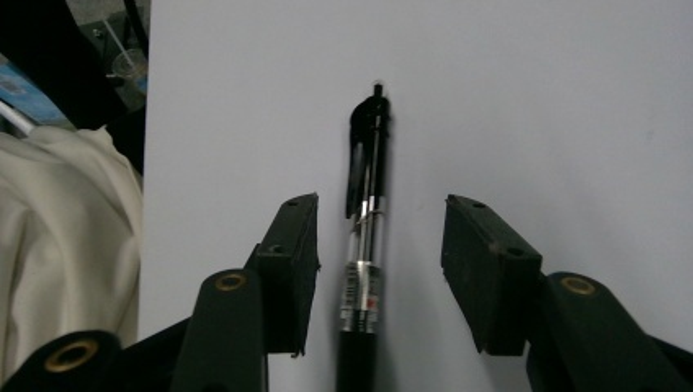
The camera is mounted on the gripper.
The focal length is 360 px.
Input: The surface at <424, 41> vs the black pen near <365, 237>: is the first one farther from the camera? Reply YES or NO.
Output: YES
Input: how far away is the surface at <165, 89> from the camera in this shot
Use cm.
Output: about 16.9 cm
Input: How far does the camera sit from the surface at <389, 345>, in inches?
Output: about 4.5 in
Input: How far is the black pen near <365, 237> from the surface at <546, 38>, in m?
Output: about 0.123 m
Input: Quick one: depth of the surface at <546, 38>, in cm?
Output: about 15.6 cm
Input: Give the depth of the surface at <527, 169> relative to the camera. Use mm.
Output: about 133 mm
